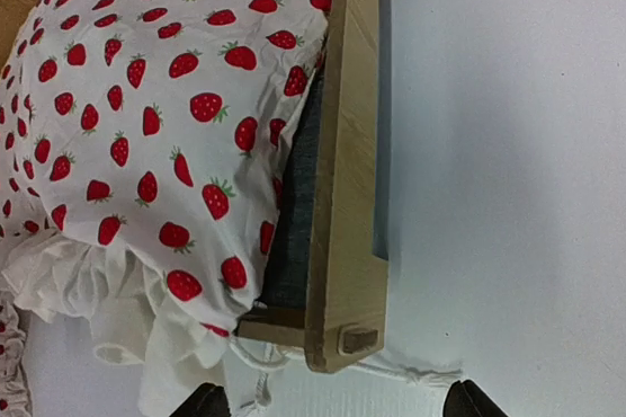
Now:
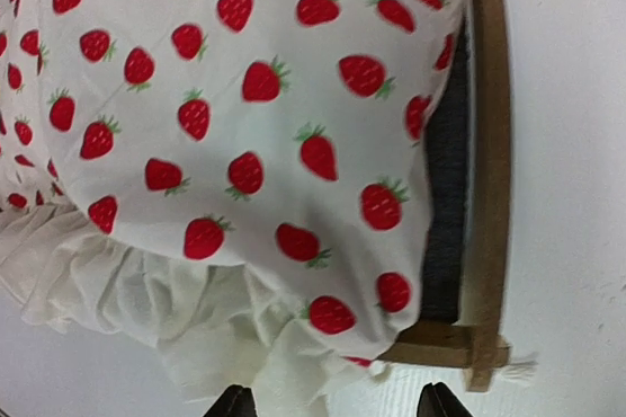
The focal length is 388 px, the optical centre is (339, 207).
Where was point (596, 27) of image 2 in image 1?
out of view
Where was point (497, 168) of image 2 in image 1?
moved
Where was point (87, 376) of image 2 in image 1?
out of view
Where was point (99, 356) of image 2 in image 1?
out of view
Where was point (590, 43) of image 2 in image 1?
out of view
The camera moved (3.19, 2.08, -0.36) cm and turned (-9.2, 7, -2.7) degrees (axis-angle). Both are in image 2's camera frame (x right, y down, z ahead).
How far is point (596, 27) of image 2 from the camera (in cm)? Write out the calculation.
In image 1: out of view, so can't triangulate
Depth ≈ 23.0 cm
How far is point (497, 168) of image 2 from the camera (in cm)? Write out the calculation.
In image 1: it moved, so can't triangulate
Depth ≈ 15.4 cm
